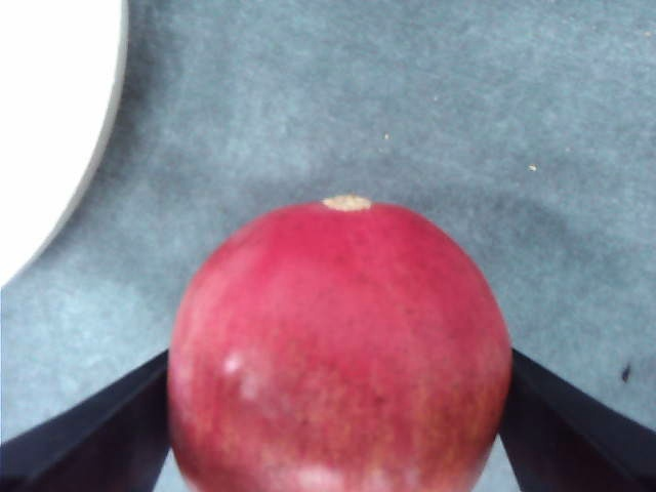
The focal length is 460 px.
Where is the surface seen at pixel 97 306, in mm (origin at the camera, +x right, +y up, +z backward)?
(-80, -21, -156)

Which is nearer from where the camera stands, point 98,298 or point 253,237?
point 253,237

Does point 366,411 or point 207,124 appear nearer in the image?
point 366,411

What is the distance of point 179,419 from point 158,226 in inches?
3.19

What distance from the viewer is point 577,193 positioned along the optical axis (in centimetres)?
13.8

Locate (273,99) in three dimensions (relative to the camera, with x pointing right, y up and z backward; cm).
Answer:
(-2.0, 4.5, -14.4)

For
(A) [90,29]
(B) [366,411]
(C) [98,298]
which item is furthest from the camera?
(C) [98,298]

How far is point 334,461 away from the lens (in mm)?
75

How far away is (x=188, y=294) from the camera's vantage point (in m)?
0.100

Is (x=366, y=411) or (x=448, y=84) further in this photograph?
(x=448, y=84)

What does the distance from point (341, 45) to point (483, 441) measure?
11.4 cm

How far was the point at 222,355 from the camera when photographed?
0.268ft

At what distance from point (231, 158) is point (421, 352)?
95 mm

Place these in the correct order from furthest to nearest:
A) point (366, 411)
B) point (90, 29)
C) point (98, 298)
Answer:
point (98, 298)
point (90, 29)
point (366, 411)

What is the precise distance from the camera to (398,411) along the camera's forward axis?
0.076 meters

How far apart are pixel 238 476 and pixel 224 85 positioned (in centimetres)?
11.3

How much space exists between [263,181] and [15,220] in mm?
76

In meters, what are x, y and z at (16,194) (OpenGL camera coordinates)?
(-0.099, 0.016, -0.144)

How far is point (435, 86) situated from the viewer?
0.457 ft

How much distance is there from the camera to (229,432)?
0.257 ft

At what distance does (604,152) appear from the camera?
0.136 meters

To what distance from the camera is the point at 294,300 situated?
81 millimetres

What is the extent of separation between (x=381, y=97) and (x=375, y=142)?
0.044 ft
